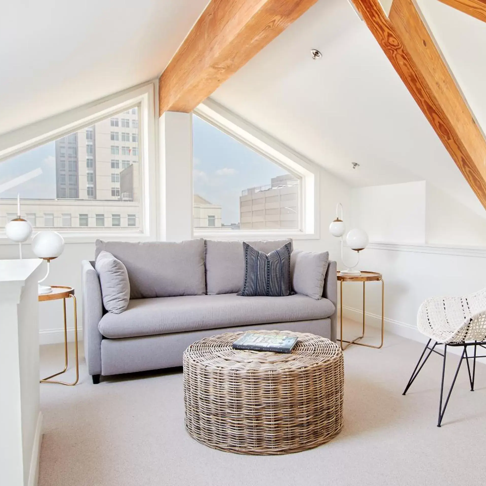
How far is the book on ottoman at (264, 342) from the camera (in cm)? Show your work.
Opposite edges: (236, 339), (296, 344)
Actual size ≈ 31.0 cm
Size in pixels = sqrt((296 - 236)^2 + (344 - 339)^2) = 60 px
Focal length ≈ 490 px
Depth = focal length * actual size / size in pixels = 490 * 31.0 / 60 = 253.2 cm
